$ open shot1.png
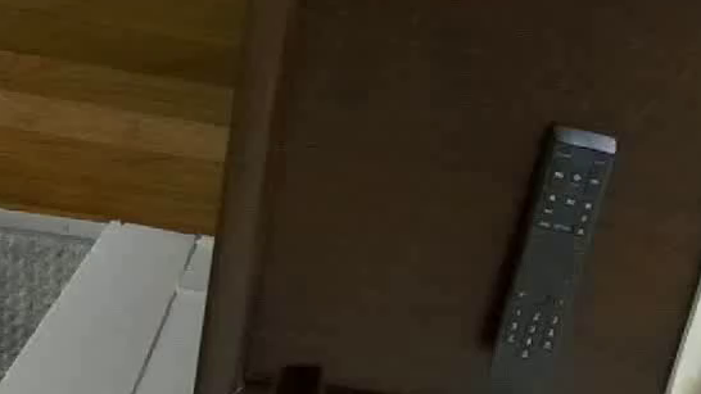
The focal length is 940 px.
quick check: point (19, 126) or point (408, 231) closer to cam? Point (408, 231).
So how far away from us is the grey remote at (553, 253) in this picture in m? Approx. 0.629 meters.
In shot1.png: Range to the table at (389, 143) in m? Approx. 0.624 meters.
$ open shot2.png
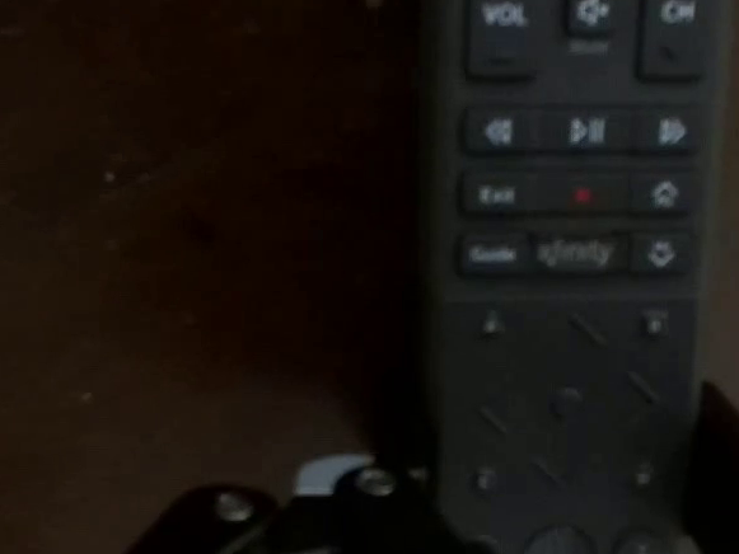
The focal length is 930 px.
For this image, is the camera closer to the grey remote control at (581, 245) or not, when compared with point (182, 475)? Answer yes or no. Yes.
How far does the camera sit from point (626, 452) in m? Approx. 0.146 meters.
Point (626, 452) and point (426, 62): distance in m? Approx. 0.068 meters.
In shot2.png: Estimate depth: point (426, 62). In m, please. Approx. 0.139 meters.
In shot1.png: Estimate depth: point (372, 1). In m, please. Approx. 0.598 meters.
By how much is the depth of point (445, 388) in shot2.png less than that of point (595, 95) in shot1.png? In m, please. 0.473 meters.
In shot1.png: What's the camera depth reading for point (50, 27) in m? Approx. 1.305 meters.
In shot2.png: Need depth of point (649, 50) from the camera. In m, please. Approx. 0.134 meters.
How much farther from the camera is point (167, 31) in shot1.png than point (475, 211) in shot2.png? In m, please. 1.170 meters.
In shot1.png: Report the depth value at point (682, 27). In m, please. Approx. 0.604 meters.
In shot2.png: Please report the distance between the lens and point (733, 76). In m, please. Approx. 0.163 meters.
